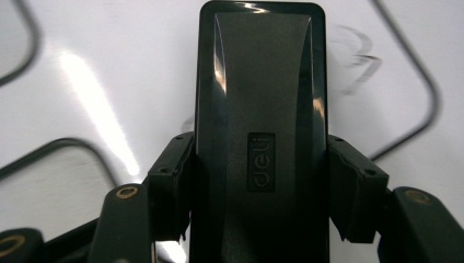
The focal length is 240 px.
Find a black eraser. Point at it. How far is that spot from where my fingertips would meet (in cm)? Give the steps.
Where the fingertips would meet: pixel (250, 145), depth ~ 11.2 cm
Black eraser: pixel (261, 136), depth ~ 7.6 cm
Ahead = object depth - fingertip depth = 7.6 - 11.2 = -3.6 cm
Right of the fingertips ~ 0.1 cm
Down from the fingertips ~ -0.5 cm
Distance = sqrt(ahead**2 + right**2 + down**2) = sqrt((-3.6)**2 + 0.1**2 + (-0.5)**2) = 3.6 cm
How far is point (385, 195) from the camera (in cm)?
6.3
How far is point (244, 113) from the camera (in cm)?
7.7
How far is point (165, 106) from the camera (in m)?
0.12
